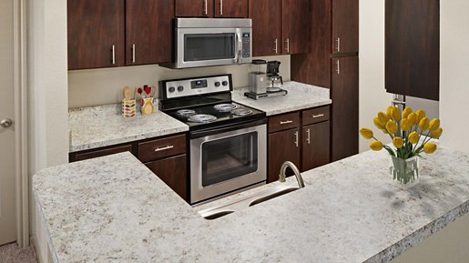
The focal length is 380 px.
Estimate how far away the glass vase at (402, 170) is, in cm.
128.9
